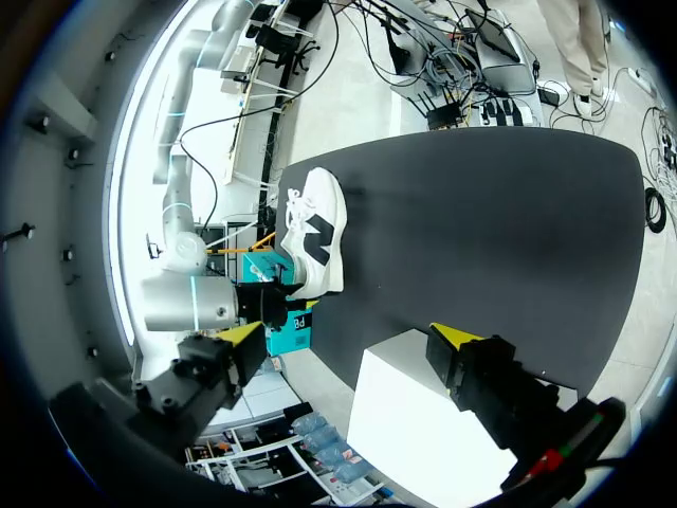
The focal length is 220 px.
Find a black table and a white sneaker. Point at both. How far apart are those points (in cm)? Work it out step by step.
Black table: at (508, 232), depth: about 28.2 cm
White sneaker: at (315, 228), depth: about 45.0 cm
Gap across the image: about 31.6 cm
Depth gap = 45.0 - 28.2 = 16.8 cm
Distance = sqrt(gap across the image^2 + depth gap^2) = sqrt(31.6^2 + 16.8^2) = 35.8 cm
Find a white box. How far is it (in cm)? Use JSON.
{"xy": [423, 423], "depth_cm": 23.5}
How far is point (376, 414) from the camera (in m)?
0.31
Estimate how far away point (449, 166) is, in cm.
35.9
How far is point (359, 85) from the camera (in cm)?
168.9
